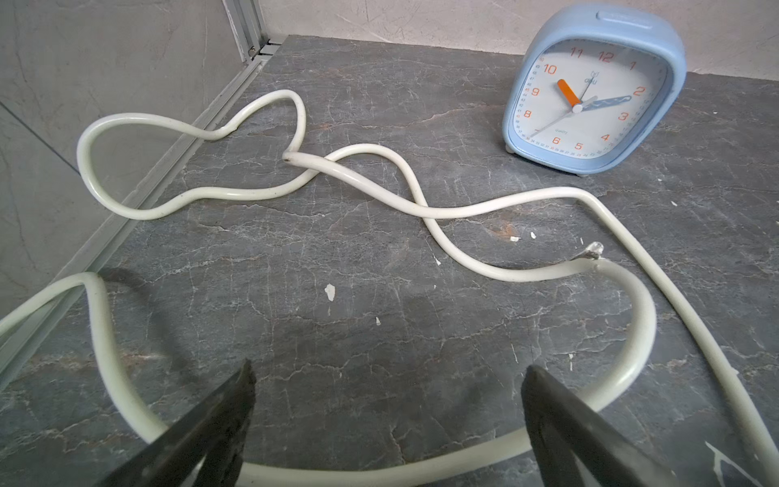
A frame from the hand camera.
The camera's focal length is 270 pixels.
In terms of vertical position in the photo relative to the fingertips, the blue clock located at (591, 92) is further up.
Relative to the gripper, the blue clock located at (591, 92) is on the right.
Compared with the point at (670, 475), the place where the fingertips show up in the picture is higher.
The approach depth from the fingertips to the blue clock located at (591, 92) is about 14.6 centimetres.
